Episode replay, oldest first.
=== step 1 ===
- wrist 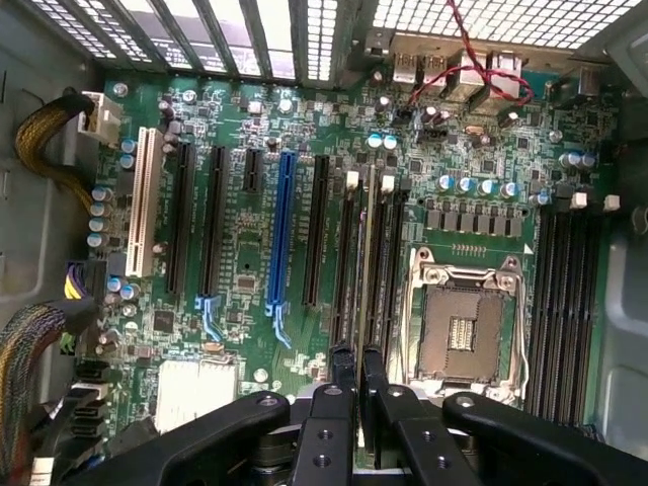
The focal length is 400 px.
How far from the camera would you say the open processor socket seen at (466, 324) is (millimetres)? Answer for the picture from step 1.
Approx. 247 millimeters.
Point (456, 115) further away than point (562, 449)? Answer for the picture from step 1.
Yes.
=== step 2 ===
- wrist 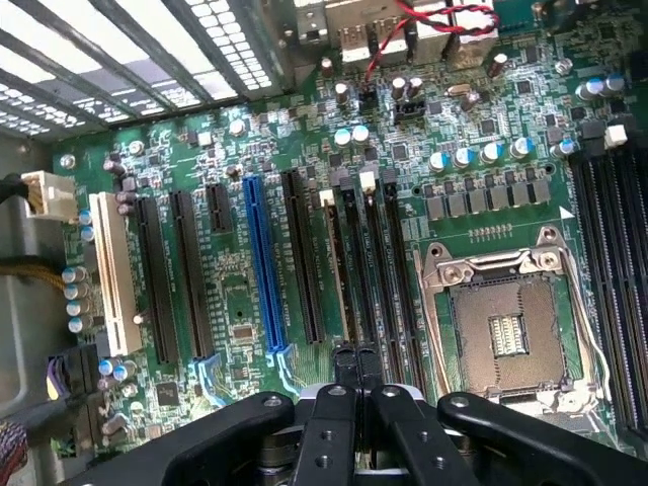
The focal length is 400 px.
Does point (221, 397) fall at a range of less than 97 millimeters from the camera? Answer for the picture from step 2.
No.
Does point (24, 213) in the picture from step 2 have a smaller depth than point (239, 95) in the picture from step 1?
Yes.
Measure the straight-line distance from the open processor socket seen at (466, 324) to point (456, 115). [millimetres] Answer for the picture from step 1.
Approx. 131 millimeters.
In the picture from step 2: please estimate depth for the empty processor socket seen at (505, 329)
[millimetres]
Approx. 199 millimeters.
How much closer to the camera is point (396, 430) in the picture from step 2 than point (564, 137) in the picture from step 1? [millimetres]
163 millimeters.
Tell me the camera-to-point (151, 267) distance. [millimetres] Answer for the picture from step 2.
Approx. 210 millimeters.
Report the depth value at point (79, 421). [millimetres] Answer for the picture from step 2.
Approx. 201 millimeters.
